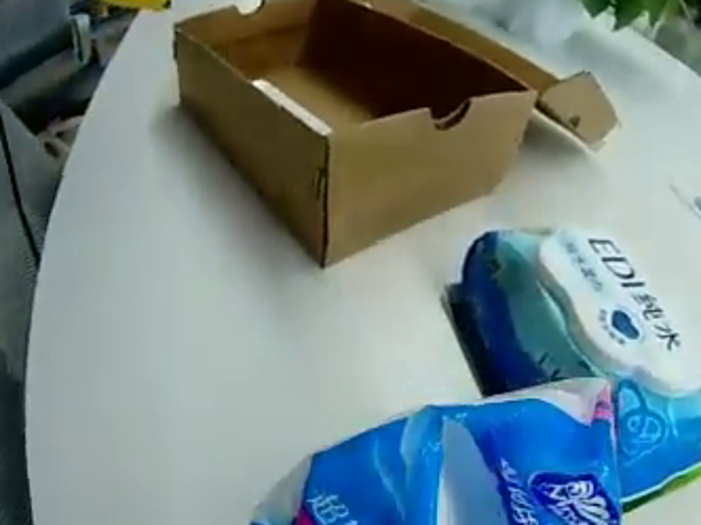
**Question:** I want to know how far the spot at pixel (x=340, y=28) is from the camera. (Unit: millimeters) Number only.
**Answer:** 409

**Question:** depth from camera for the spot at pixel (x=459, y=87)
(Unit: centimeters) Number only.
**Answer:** 31.5

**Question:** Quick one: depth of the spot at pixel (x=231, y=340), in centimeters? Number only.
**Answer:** 23.3

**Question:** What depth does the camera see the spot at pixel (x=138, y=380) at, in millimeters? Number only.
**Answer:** 217

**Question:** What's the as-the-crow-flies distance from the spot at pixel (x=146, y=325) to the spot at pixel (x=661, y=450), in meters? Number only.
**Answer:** 0.270

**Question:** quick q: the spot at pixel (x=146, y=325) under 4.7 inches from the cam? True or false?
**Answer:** False

